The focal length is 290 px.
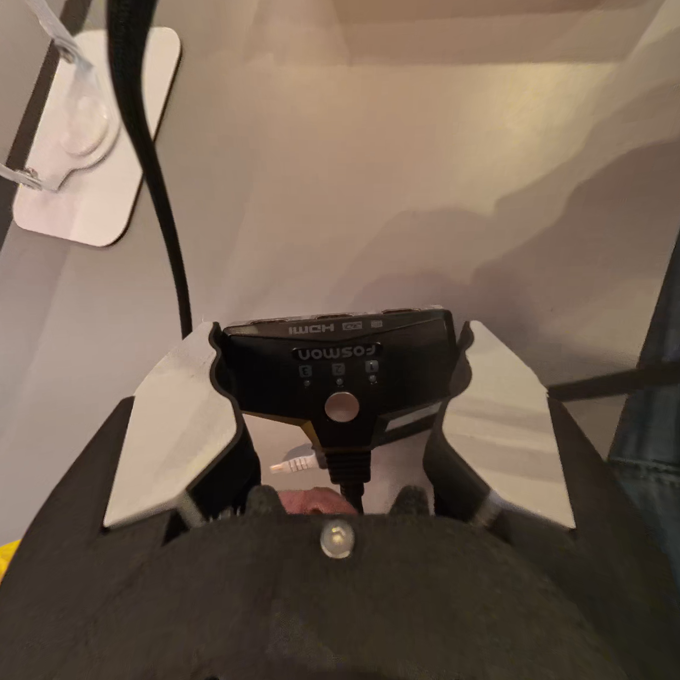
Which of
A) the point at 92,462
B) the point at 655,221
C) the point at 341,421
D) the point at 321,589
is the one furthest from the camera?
the point at 655,221

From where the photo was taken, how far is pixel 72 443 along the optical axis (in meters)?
0.261

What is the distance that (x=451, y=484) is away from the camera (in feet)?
0.220

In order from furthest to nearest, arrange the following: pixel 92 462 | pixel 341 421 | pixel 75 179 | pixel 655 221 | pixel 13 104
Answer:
pixel 13 104 > pixel 75 179 > pixel 655 221 > pixel 341 421 > pixel 92 462

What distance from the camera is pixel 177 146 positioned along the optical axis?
267 mm

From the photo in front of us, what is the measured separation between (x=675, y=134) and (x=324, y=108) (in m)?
0.229

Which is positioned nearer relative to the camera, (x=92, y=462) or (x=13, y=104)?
(x=92, y=462)

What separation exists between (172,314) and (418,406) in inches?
8.88

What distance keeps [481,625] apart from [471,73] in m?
0.291

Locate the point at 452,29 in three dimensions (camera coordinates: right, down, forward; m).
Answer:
(0.082, -0.228, 0.210)

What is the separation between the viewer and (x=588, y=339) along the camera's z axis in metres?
0.169

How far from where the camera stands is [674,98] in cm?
17.0

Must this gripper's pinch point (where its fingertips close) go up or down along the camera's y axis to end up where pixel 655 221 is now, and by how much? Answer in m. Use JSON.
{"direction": "up", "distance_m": 0.059}

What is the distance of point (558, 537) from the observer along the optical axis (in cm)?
5.3

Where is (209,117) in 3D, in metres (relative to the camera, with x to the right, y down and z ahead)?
(-0.120, -0.203, 0.261)

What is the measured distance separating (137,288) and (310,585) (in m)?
0.296

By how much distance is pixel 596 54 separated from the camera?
183 mm

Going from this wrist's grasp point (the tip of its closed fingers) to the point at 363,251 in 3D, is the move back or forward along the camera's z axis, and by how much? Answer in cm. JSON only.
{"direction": "forward", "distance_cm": 6.8}

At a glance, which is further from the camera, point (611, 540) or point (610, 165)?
point (610, 165)

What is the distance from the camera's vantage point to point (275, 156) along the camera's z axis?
23.9cm

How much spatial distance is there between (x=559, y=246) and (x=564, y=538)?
7.25 inches

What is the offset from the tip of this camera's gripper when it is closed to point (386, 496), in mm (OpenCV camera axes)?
(30, 114, 46)

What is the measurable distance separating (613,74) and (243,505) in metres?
0.370

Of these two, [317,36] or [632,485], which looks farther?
[317,36]

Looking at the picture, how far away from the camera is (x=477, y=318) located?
0.186 m

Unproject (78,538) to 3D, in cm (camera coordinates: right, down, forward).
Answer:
(-4.8, 3.7, 5.2)

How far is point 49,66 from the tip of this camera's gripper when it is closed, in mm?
491
